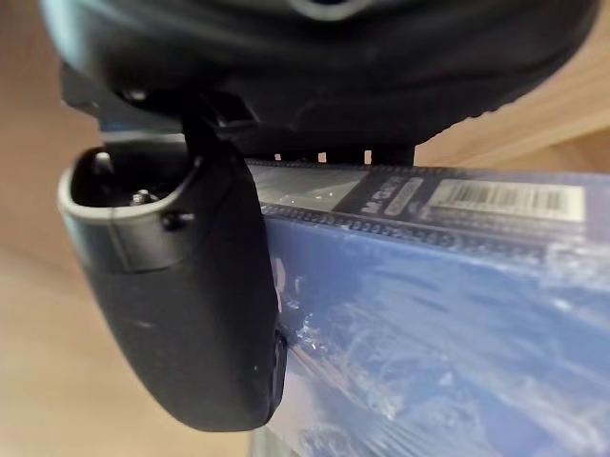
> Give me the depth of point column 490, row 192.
around 6.2cm
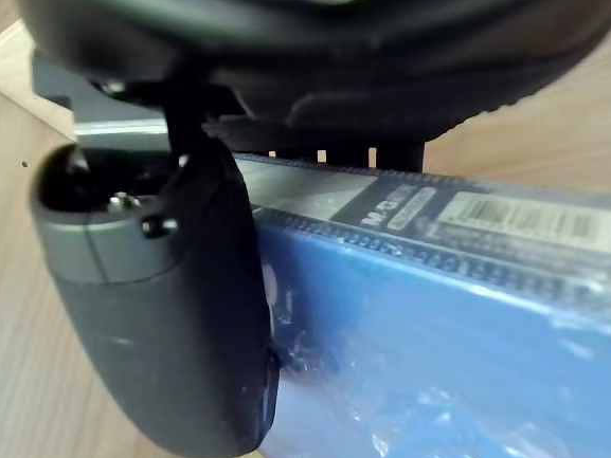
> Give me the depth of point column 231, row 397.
around 6.1cm
